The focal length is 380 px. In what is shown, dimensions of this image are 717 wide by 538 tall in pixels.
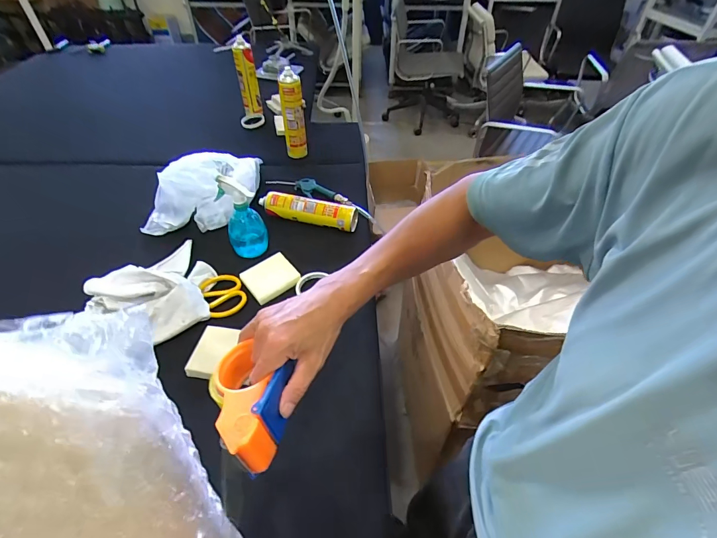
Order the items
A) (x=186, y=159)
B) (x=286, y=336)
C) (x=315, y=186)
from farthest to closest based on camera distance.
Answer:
(x=315, y=186), (x=186, y=159), (x=286, y=336)

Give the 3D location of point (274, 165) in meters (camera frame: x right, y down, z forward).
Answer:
(-0.267, -0.330, 1.208)

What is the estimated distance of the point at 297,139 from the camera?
1188 mm

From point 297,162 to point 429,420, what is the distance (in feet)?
2.94

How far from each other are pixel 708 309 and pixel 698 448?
0.228 ft

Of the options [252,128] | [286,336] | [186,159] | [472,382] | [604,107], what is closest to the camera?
[286,336]

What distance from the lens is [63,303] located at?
1.08m

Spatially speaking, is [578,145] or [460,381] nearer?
[578,145]

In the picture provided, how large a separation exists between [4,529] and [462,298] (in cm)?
65.7

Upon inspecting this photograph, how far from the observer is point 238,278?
854mm

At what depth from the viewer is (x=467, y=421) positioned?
836 mm

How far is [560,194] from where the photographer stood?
1.069 feet

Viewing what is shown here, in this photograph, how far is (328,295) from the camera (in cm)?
43.5

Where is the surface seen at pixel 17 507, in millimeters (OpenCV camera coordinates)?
(-187, 131, 208)

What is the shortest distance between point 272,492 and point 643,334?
536 millimetres

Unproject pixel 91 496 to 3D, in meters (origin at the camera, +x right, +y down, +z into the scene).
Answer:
(-0.153, 0.131, 0.218)

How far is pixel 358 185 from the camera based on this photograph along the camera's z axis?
1316mm

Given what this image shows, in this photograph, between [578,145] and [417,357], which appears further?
[417,357]

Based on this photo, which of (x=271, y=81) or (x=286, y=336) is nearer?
(x=286, y=336)

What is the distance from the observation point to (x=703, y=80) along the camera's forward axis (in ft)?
0.72

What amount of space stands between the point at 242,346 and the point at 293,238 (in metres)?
0.61

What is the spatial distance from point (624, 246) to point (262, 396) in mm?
333

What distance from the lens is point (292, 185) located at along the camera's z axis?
110.7 cm
